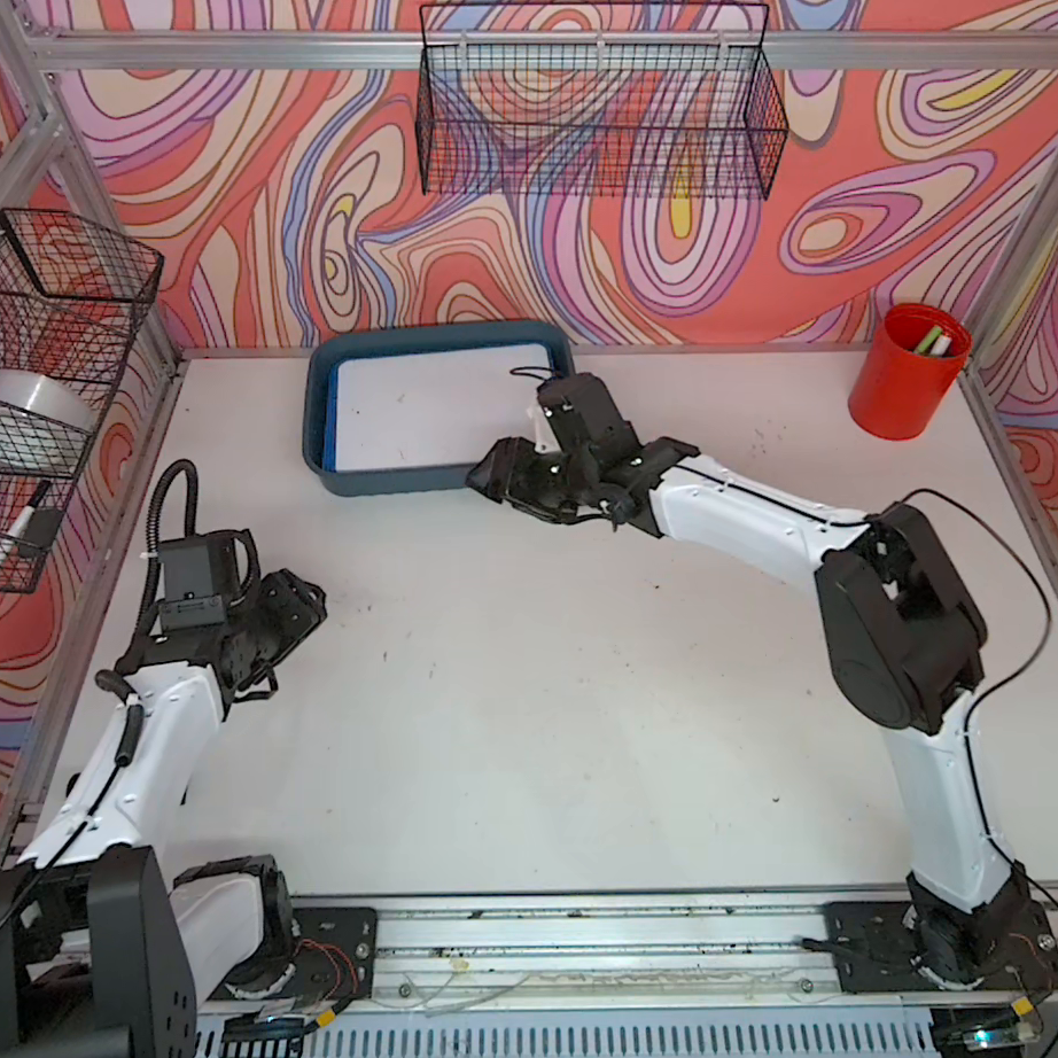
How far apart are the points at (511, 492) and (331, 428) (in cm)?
35.6
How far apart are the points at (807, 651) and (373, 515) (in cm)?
55.7
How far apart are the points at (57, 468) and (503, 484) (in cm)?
40.8
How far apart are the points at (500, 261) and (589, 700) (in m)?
0.59
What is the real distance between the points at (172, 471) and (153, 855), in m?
0.35
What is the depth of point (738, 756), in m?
0.86
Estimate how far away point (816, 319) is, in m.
1.24
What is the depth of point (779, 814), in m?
0.83
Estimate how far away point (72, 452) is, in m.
0.74
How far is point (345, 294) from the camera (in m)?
1.19
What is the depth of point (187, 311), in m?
1.21
